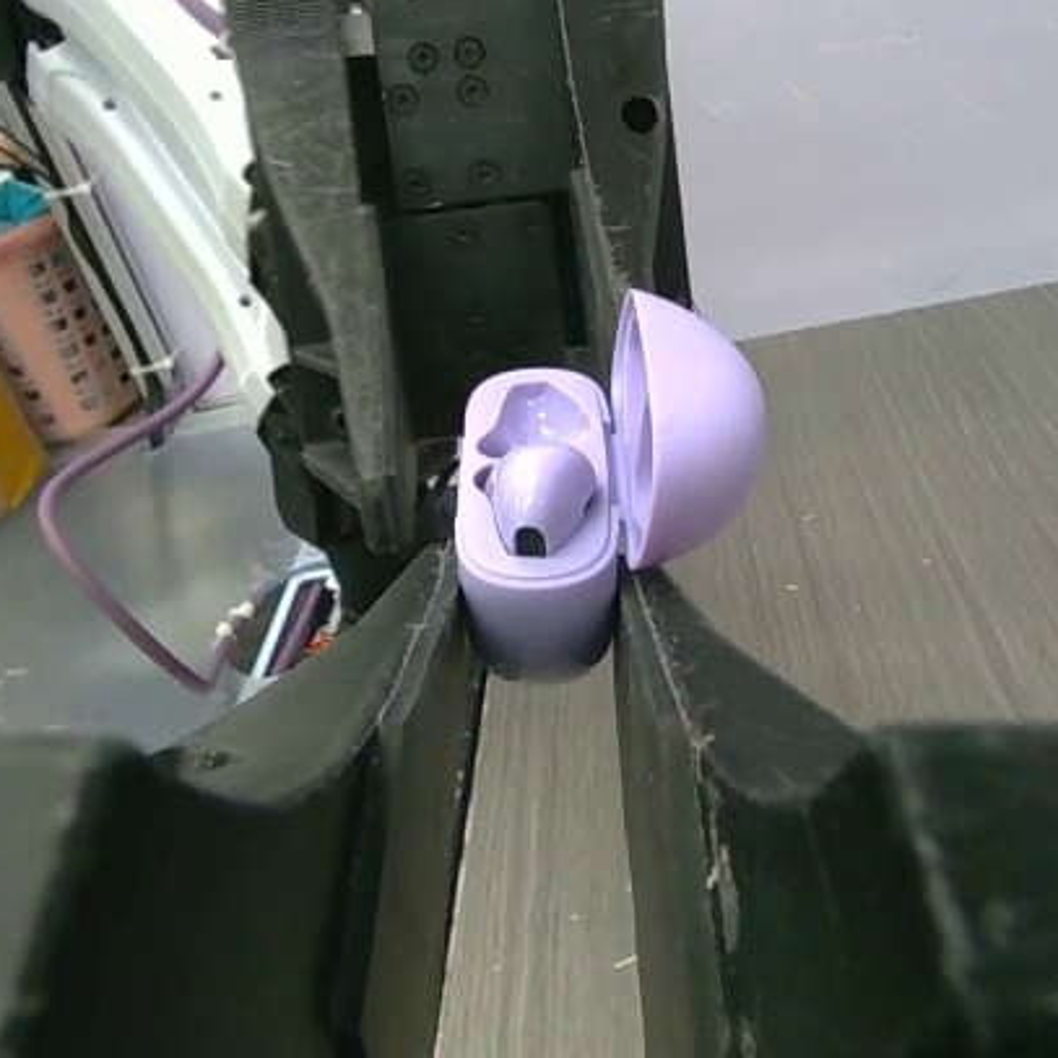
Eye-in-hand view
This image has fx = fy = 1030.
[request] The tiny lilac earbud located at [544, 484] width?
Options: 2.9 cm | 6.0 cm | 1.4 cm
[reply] 1.4 cm
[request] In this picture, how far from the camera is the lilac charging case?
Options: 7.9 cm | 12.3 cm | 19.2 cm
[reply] 12.3 cm
